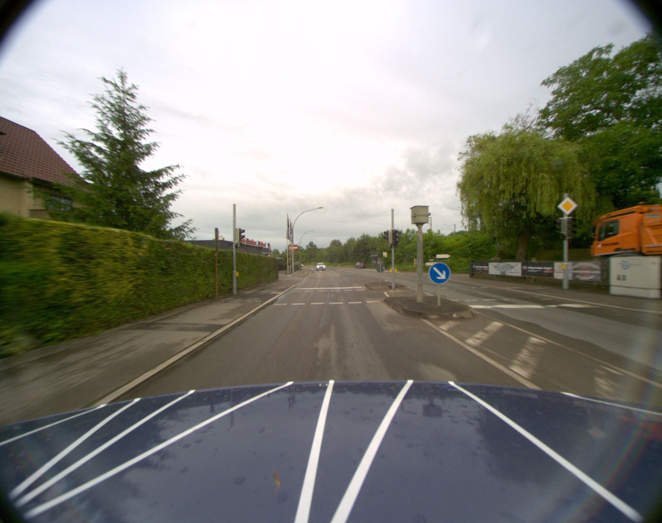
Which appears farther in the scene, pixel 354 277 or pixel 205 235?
pixel 354 277

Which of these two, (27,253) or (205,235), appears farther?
(205,235)

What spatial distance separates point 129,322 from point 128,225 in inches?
246

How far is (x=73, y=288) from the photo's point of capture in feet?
13.8

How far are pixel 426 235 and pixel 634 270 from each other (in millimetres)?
28578

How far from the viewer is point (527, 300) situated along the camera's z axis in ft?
30.3

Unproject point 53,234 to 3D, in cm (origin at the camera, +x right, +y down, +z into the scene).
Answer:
(-458, -49, 382)

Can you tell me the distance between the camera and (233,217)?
10.6 metres

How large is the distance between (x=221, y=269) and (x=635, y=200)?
29.0 metres

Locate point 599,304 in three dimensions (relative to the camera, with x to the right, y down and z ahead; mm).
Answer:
(9194, 1381, 8000)

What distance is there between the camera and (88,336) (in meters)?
4.53

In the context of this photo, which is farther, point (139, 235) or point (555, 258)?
point (555, 258)

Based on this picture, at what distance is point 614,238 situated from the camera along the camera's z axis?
10050 millimetres

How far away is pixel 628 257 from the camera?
938 centimetres

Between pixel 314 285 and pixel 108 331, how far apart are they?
12.7 metres

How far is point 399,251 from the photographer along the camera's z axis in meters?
45.6

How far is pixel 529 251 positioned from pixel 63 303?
91.6ft

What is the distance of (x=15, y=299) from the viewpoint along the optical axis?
343 centimetres

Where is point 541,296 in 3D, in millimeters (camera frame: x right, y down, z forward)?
(8958, 1373, 9977)

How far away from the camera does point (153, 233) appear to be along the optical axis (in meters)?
9.12

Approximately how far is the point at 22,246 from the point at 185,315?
4.04m

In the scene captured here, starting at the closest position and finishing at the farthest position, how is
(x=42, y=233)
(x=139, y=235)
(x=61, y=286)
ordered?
1. (x=42, y=233)
2. (x=61, y=286)
3. (x=139, y=235)

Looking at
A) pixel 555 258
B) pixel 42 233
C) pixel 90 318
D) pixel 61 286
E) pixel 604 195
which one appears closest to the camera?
pixel 42 233
